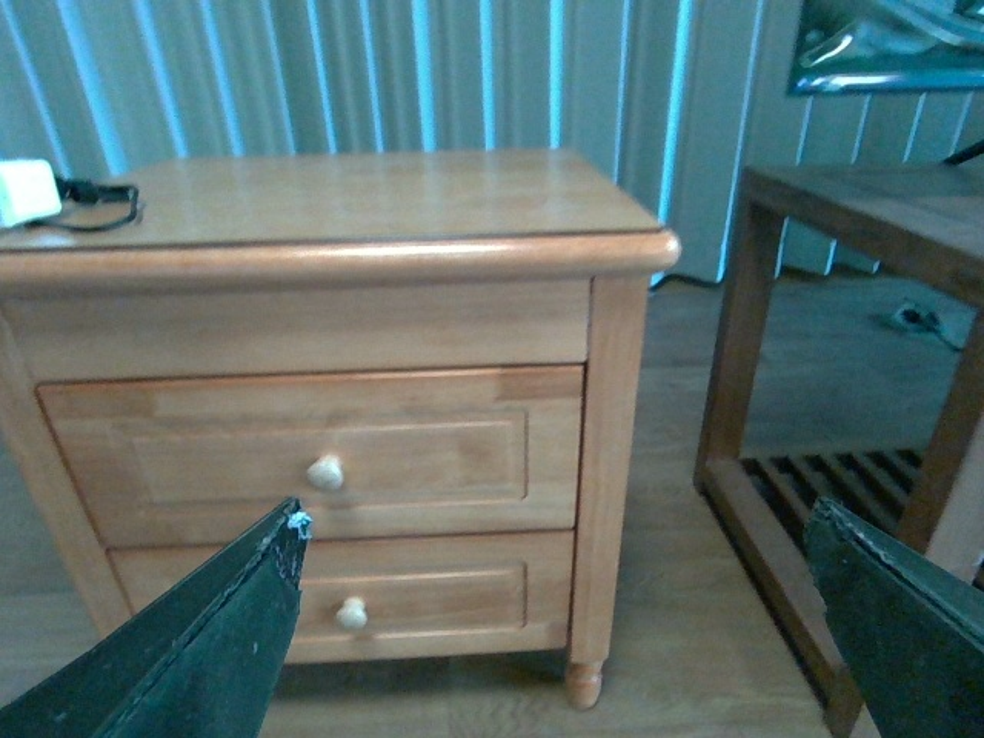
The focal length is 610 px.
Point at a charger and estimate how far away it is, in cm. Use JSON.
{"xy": [28, 191], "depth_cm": 39.7}
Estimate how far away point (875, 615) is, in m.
0.080
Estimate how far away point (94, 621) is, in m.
0.512
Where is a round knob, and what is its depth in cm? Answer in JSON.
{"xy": [349, 615], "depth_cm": 50.3}
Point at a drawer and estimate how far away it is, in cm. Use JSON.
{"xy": [438, 452], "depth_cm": 44.6}
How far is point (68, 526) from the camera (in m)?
0.462
